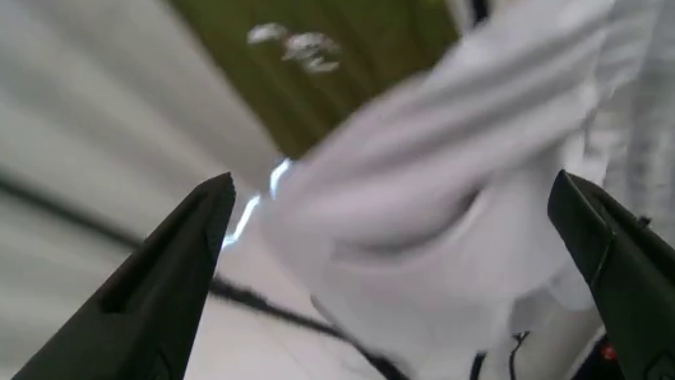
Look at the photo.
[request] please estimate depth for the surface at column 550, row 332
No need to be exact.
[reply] 30 in.
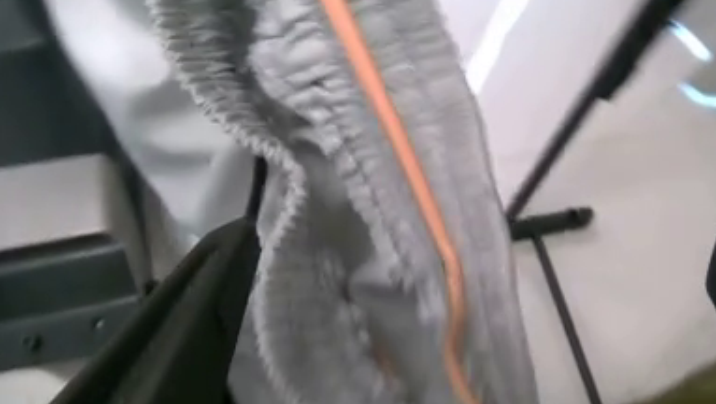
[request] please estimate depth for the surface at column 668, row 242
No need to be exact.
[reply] 47 in.
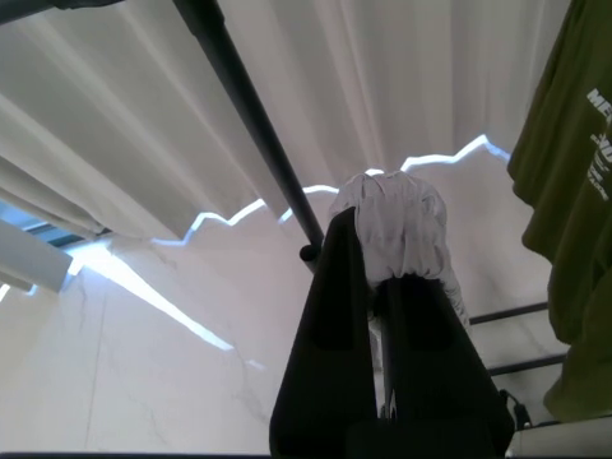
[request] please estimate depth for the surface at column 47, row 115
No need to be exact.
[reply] 41 in.
